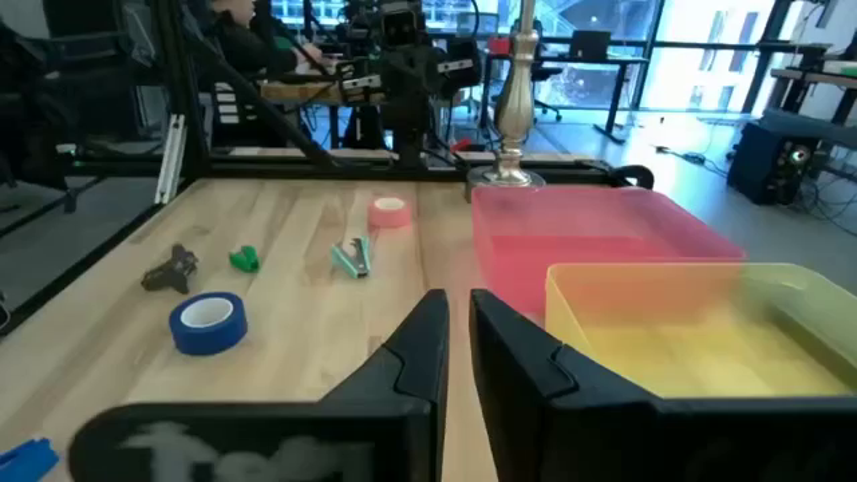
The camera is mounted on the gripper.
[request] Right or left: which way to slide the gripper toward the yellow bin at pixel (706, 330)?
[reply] Right, as far as I can tell.
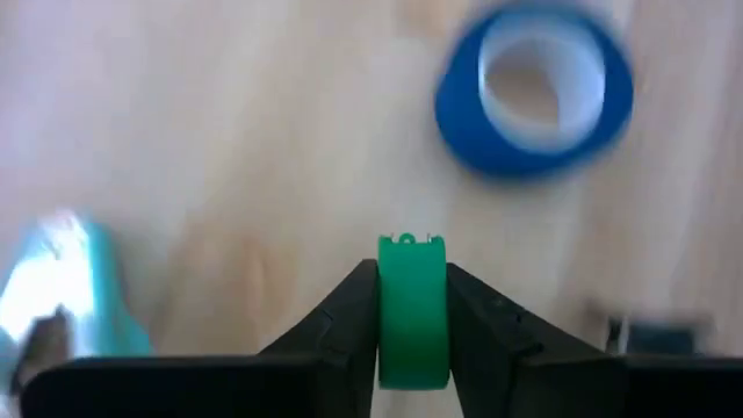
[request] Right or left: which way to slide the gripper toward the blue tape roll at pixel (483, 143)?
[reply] Right, as far as I can tell.
